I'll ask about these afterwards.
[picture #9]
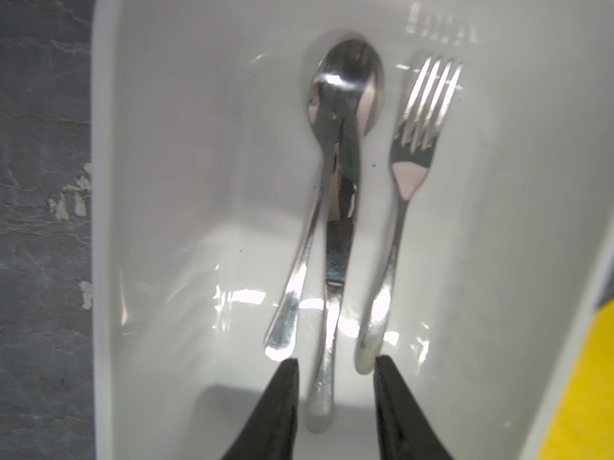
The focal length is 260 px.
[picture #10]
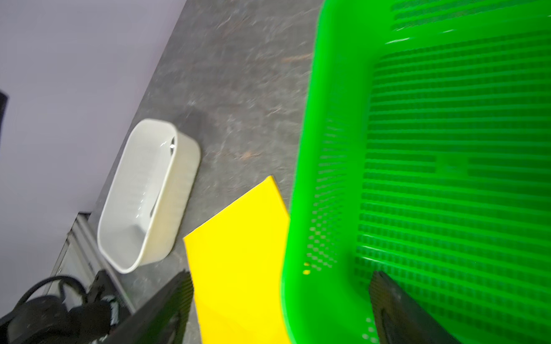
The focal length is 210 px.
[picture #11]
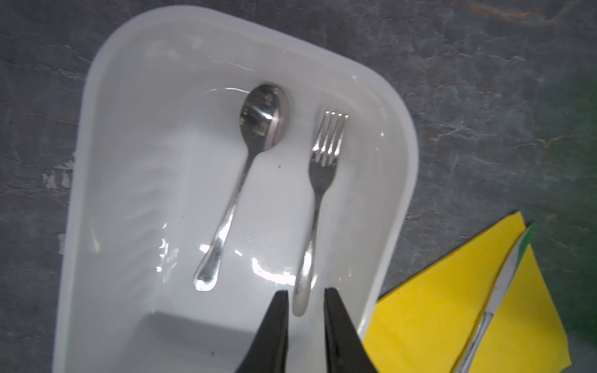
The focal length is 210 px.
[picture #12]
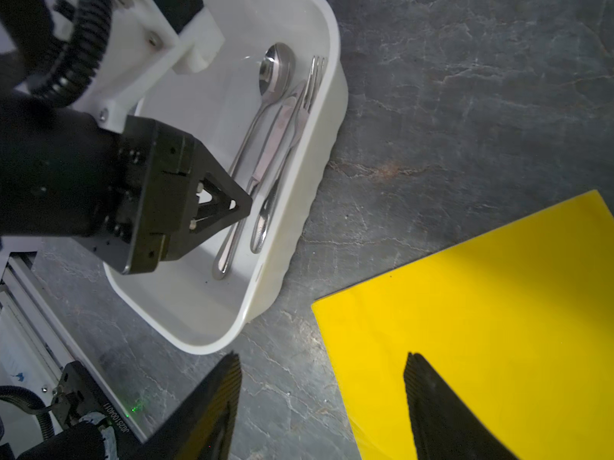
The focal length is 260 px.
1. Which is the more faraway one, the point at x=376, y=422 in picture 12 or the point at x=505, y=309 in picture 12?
point at x=376, y=422 in picture 12
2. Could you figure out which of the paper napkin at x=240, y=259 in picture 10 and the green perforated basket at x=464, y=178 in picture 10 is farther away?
paper napkin
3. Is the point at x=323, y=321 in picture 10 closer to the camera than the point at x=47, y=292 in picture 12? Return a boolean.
true
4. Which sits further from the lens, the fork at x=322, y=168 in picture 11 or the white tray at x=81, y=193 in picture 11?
fork
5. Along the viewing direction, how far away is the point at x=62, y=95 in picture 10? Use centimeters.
50.3
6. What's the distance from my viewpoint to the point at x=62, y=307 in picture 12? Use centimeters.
37.8
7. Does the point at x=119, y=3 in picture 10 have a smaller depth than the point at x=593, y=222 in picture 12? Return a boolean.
false
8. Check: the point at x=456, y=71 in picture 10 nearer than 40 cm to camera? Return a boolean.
true
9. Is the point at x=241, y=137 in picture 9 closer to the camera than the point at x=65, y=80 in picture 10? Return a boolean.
true
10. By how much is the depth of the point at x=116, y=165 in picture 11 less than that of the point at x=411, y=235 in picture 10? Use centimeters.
11.0
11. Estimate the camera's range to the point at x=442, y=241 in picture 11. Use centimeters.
19.5
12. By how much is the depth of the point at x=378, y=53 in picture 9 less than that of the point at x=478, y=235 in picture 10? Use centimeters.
7.3
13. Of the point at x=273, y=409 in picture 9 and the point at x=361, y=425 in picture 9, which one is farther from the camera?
point at x=361, y=425 in picture 9
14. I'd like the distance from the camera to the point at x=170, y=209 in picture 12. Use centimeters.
12.7
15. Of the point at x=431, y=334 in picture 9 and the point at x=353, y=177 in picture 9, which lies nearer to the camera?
point at x=353, y=177 in picture 9
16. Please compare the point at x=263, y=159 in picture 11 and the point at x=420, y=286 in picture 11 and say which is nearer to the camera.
point at x=263, y=159 in picture 11
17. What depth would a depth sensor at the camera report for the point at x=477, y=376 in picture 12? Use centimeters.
16.8
